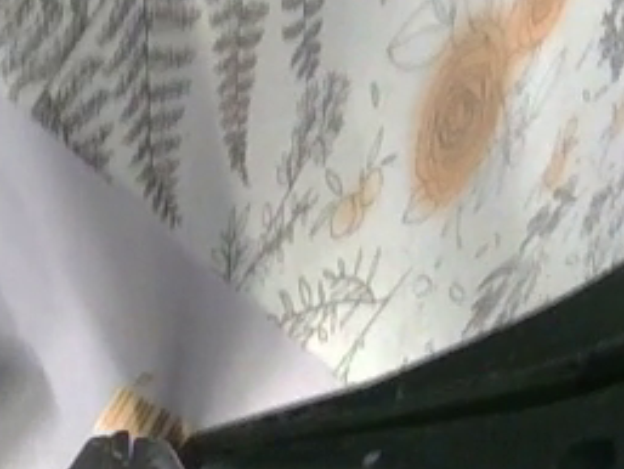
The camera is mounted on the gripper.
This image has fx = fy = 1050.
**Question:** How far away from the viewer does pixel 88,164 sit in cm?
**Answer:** 14.9cm.

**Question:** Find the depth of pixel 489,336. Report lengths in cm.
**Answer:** 16.7cm.

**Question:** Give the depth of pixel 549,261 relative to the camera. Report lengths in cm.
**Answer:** 34.9cm.

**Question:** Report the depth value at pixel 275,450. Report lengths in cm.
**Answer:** 17.4cm.

